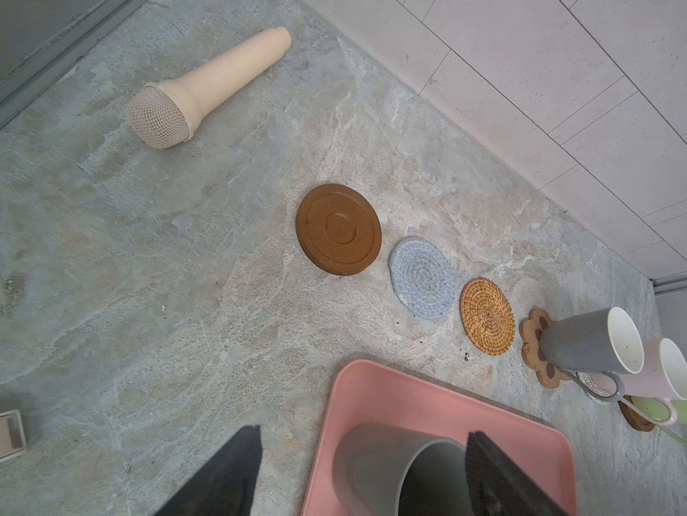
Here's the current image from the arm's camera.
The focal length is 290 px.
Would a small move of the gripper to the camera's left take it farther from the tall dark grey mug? Yes.
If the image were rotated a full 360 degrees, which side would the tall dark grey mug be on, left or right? Right.
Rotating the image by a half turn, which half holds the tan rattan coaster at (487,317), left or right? Left.
